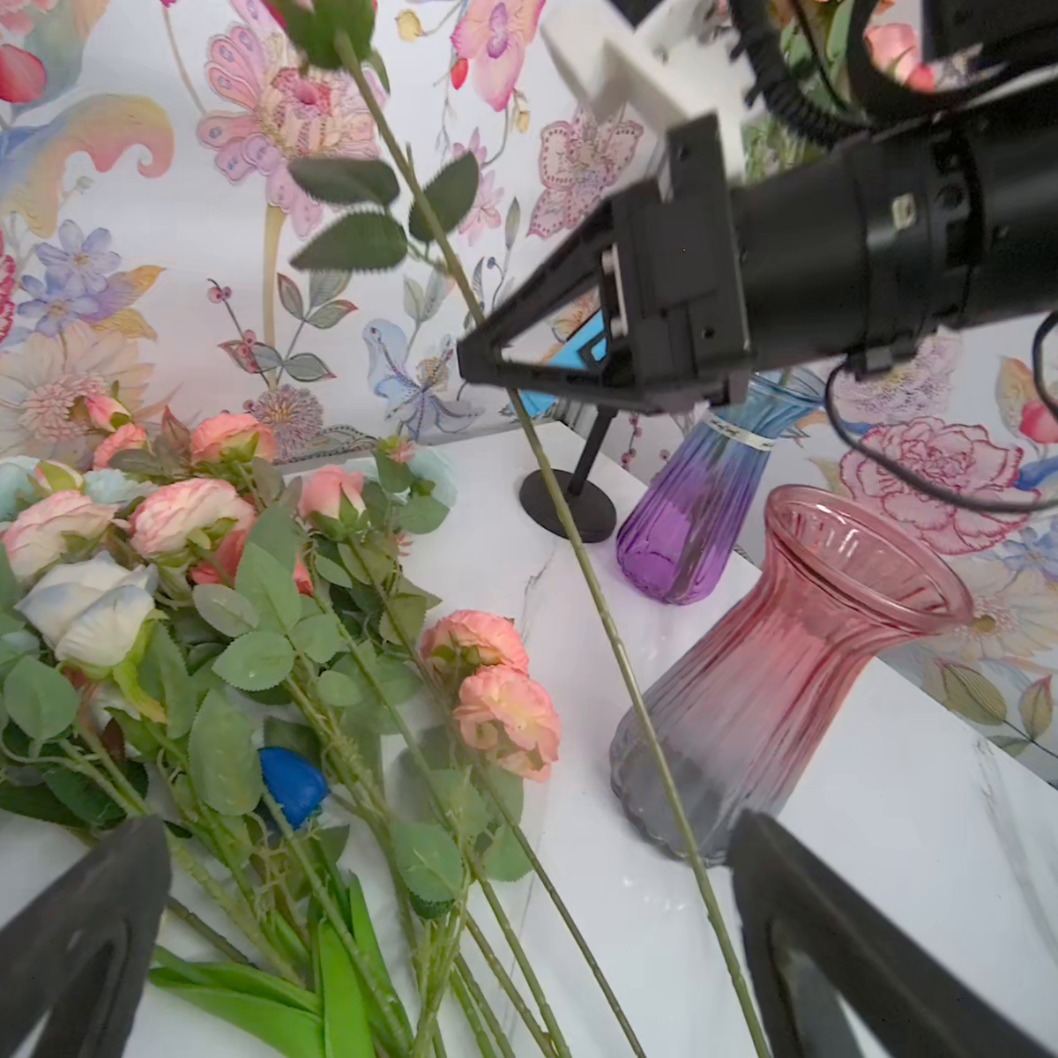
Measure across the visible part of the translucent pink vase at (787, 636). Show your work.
Real size: about 17.6 cm
Opposite edges: (667, 756), (898, 528)
Size in pixels = sqrt((898 - 667)^2 + (756 - 528)^2) = 325 px
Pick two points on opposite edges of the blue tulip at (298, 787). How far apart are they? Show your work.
Real size: about 4.0 cm
Opposite edges: (271, 746), (315, 811)
Size in pixels = sqrt((315 - 271)^2 + (811 - 746)^2) = 78 px
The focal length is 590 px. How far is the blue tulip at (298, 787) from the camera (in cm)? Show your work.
Distance = focal length * real size / size in pixels = 590 * 4.0 / 78 = 30.3 cm
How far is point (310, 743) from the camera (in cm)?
34.1
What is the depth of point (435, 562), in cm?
53.8
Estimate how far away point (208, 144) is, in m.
0.420
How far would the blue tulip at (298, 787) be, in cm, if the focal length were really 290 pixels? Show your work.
Distance = focal length * real size / size in pixels = 290 * 4.0 / 78 = 14.9 cm
